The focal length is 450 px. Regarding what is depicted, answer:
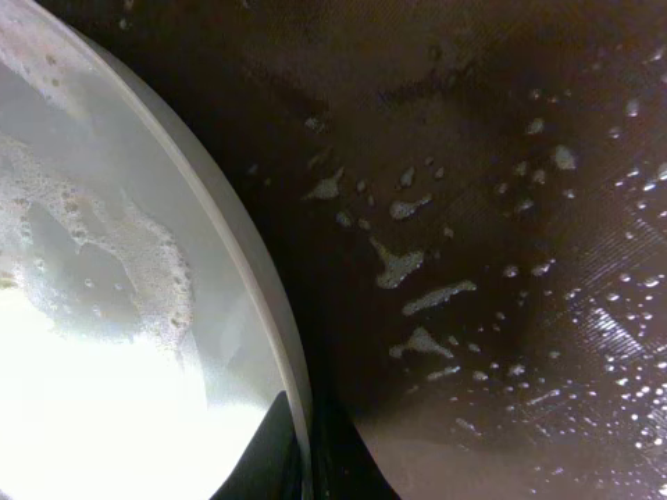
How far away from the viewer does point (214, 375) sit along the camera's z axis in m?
0.101

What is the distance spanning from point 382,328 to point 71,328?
8.0 centimetres

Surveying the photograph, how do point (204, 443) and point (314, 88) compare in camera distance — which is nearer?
point (314, 88)

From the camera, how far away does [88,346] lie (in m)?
0.111

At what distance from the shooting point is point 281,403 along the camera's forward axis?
0.276 feet

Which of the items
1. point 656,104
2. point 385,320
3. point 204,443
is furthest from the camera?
point 204,443

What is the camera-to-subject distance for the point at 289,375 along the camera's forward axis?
87 mm

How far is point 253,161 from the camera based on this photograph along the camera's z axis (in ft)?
0.283

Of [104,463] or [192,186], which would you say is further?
[104,463]

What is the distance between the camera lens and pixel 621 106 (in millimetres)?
64

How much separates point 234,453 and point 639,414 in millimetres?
84

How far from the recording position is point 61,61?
89mm

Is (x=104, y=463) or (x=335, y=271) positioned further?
(x=104, y=463)

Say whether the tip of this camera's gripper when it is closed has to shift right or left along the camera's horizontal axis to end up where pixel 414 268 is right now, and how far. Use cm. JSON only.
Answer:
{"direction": "right", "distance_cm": 2.0}

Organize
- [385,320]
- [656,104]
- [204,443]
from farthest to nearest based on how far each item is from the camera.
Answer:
[204,443] → [385,320] → [656,104]

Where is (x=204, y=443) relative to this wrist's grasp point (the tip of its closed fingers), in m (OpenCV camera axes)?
(-0.026, 0.014, 0.015)

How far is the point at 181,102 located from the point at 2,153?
5.1cm

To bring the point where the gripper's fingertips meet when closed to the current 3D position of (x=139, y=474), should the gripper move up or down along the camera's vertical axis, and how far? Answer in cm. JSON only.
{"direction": "down", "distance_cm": 2.7}

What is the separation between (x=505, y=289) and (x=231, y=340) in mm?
56

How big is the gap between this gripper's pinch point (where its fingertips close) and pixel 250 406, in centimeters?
1.4

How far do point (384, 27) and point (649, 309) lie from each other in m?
0.059

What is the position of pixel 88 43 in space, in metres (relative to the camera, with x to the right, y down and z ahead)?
(-0.050, -0.042, 0.088)

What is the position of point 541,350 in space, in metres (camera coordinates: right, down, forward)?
(0.035, 0.017, 0.078)

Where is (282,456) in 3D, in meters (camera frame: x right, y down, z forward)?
(-0.007, 0.030, 0.065)

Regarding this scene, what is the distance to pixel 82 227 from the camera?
0.331 ft

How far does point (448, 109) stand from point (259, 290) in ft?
0.154

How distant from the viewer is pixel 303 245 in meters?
0.088
